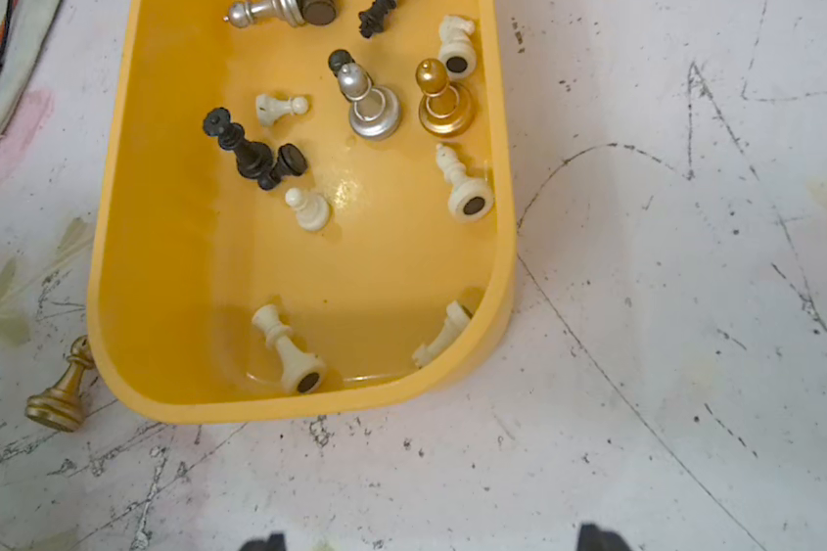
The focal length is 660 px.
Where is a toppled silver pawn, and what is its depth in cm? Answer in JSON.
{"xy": [375, 114], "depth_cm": 29.8}
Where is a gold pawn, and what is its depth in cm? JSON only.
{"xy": [55, 407], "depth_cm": 29.1}
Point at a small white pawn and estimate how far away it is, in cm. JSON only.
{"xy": [303, 366], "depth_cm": 26.5}
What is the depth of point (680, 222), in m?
0.258
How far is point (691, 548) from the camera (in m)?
0.219
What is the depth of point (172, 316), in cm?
27.9
